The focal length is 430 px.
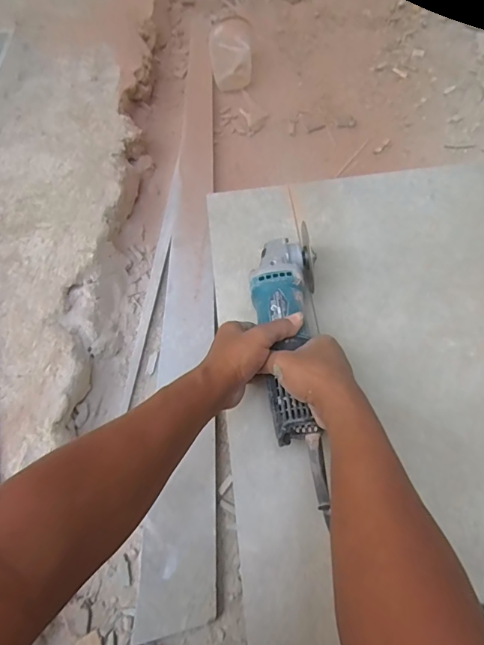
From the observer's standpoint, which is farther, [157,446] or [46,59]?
[46,59]

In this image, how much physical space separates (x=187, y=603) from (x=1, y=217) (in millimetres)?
589

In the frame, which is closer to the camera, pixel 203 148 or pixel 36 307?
pixel 36 307

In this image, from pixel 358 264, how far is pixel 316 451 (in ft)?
0.898

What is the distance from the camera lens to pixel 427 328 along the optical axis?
0.528 m

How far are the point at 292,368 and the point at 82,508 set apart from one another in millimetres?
214

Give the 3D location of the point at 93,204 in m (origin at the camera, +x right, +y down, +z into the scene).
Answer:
(-0.226, -0.179, 0.647)

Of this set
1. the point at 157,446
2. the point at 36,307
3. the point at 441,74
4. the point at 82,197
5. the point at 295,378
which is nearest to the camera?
the point at 157,446

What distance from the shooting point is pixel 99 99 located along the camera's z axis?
2.462 feet

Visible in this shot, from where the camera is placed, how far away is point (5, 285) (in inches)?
23.46

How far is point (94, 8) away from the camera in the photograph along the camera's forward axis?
2.875 feet

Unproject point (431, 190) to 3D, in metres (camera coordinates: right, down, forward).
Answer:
(0.277, -0.194, 0.624)

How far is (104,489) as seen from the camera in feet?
0.905

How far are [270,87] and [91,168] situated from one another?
1.330 feet

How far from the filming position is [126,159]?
2.319 feet

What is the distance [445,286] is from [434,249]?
6.1cm

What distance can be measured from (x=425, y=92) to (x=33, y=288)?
0.794 meters

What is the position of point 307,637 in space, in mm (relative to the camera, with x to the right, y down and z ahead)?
(61, 294, 396)

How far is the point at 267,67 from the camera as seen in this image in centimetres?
86.9

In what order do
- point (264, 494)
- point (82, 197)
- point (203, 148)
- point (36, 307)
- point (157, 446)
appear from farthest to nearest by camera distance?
point (203, 148) > point (82, 197) > point (36, 307) > point (264, 494) > point (157, 446)

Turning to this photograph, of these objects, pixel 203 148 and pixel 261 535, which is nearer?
pixel 261 535

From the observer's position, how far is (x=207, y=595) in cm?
47.8

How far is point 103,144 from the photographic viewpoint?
701 mm
